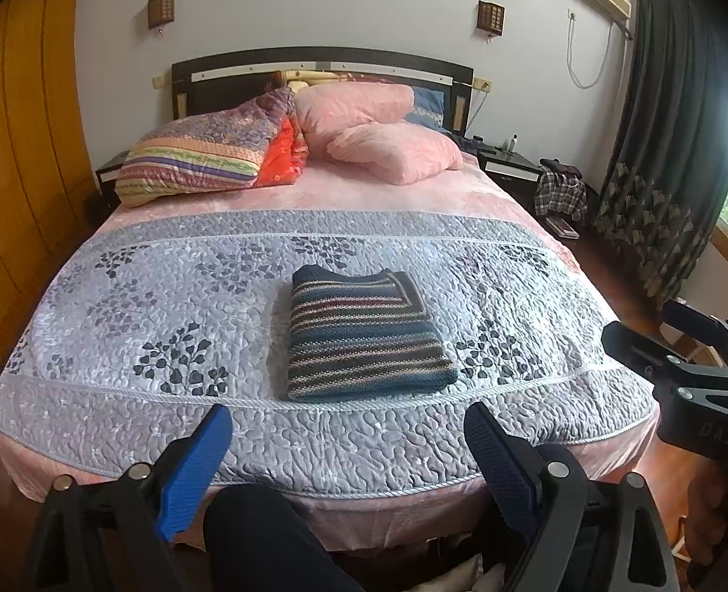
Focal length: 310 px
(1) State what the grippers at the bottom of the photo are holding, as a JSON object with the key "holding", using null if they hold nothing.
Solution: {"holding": null}
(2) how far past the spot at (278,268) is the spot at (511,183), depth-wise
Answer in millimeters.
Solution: By about 1207 millimeters.
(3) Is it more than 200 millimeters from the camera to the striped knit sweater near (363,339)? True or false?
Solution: true
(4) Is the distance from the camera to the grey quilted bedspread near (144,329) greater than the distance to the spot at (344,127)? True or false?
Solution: false
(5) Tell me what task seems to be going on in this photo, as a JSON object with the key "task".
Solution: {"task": "folding or handling a garment on a bed"}
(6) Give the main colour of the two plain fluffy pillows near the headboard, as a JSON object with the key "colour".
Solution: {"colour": "pink"}
